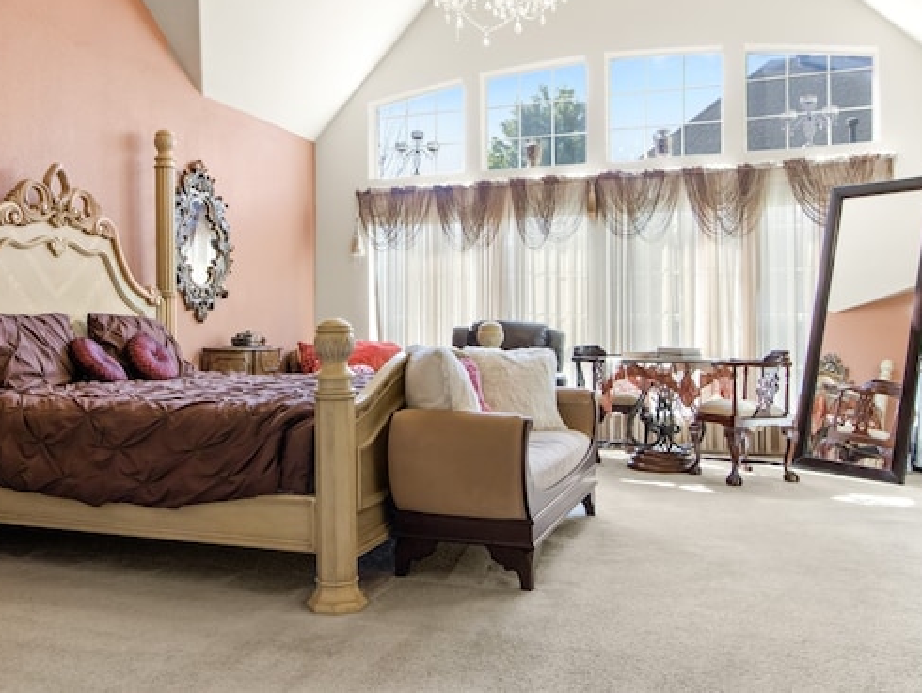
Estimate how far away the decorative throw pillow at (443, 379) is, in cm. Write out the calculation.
Endpoints: (404, 396), (479, 396)
Physical span ≈ 29.2 cm
Apparent span = 479 − 404 = 75 px
Focal length ≈ 850 px
Distance from the camera = focal length × physical span ÷ apparent span = 850 × 29.2 ÷ 75 = 330.9 cm
